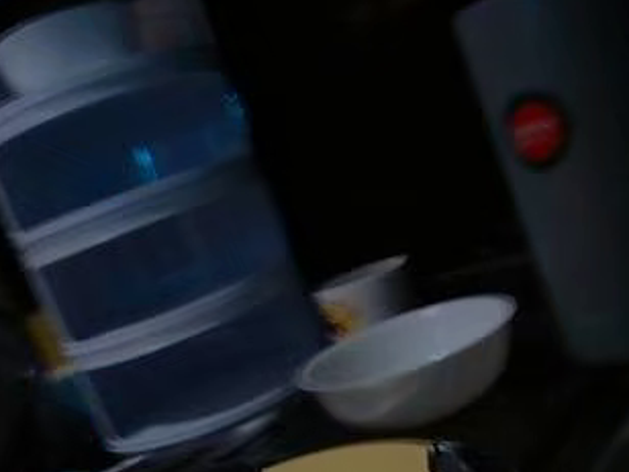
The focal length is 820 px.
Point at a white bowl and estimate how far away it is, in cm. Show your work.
Pixel: (360, 391)
Opposite edges: (322, 405), (508, 331)
Apparent span = √((508 - 322)² + (405 - 331)²) = 200 px
True span ≈ 13.2 cm
Depth = focal length × true span / apparent span = 820 × 13.2 / 200 = 54.1 cm
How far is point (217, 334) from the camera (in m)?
0.71
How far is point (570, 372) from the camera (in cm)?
53.7
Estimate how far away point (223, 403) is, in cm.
71.8
